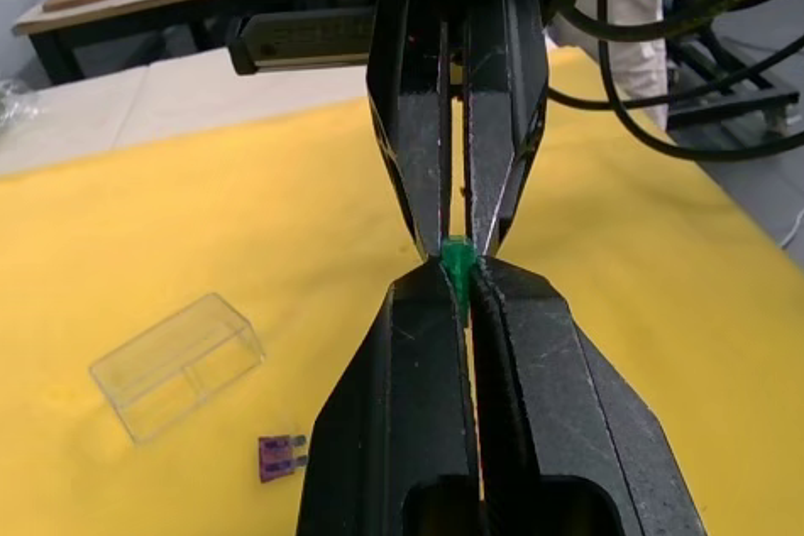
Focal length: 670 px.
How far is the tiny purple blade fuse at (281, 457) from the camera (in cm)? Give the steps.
Real span ≈ 1.6 cm
Edges: (281, 435), (281, 477)
Span in pixels = 477 - 435 = 42 px
Distance = focal length · real span / span in pixels = 670 · 1.6 / 42 = 25.5 cm
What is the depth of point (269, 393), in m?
0.275
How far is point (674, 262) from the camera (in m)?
0.290
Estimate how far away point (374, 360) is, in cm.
7.3
